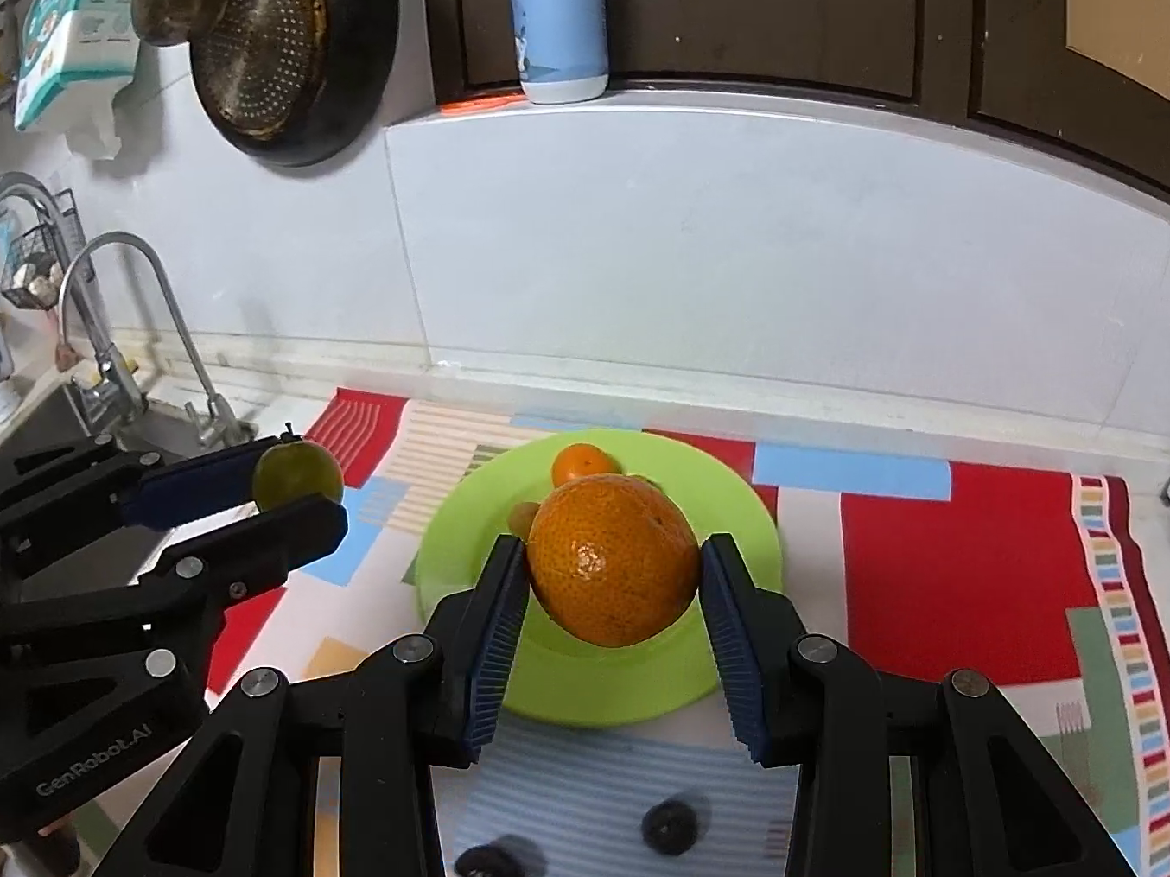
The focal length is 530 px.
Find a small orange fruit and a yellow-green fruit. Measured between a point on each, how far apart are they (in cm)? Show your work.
Small orange fruit: pixel (613, 549), depth ≈ 10.6 cm
Yellow-green fruit: pixel (301, 467), depth ≈ 12.5 cm
Offset across the image ≈ 8.5 cm
Depth offset = 12.5 - 10.6 = 1.9 cm
Straight-line distance = √(offset across the image² + depth offset²) = √(8.5² + 1.9²) = 8.7 cm
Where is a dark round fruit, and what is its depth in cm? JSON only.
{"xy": [670, 830], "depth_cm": 17.2}
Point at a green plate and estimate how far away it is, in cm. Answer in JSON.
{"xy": [574, 682], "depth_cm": 24.5}
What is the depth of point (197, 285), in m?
0.456
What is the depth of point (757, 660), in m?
0.077
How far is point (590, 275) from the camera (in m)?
0.354
